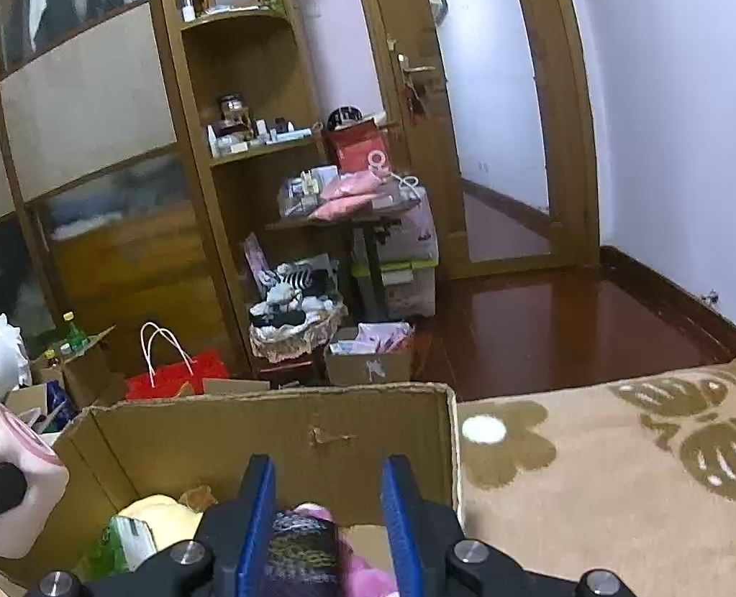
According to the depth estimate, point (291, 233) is 1.48 m from the camera.
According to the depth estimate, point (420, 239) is 1.46 m from the camera.
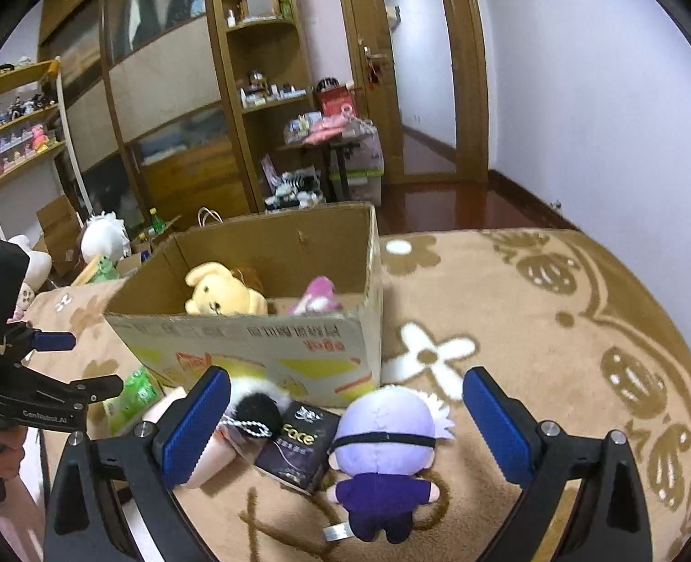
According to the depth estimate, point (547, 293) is 0.26 m from the camera.
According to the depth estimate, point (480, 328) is 0.25 m from the camera.
